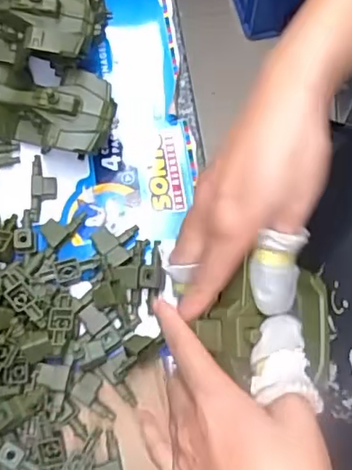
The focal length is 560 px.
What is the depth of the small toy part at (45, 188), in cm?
55.1
